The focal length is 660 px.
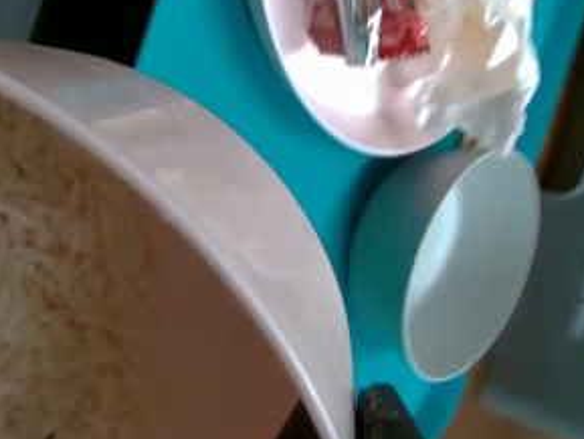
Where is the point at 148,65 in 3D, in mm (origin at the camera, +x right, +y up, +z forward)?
(-47, 52, 222)

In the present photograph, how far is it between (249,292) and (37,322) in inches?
3.09

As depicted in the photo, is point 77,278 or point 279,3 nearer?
point 77,278

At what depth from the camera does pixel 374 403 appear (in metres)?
0.083

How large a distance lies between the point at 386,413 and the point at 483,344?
29.2cm

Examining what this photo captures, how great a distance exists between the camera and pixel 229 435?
0.428ft

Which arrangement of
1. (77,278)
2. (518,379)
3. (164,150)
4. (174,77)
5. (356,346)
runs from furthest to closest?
(518,379)
(356,346)
(174,77)
(77,278)
(164,150)

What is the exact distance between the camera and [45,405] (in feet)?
0.462

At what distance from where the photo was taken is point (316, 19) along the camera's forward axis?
24.1cm

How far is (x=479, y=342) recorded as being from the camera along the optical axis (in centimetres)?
35.5

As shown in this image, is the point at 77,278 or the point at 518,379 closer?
the point at 77,278

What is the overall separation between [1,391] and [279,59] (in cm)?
14.2

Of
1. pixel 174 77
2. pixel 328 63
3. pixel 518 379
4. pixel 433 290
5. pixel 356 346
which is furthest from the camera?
pixel 518 379

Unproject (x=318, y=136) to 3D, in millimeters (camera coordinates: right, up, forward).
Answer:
(12, 36, 287)

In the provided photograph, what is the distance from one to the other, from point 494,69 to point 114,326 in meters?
0.200

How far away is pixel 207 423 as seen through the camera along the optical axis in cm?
13.3

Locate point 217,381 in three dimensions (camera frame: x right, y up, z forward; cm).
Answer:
(-1.4, -3.1, 12.9)

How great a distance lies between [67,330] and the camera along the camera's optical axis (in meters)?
0.138

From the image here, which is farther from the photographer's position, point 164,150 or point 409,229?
point 409,229

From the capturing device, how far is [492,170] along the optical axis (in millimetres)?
341

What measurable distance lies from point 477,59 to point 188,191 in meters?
0.223

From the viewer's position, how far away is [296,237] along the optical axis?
10.1 cm

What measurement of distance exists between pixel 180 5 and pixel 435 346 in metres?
0.222
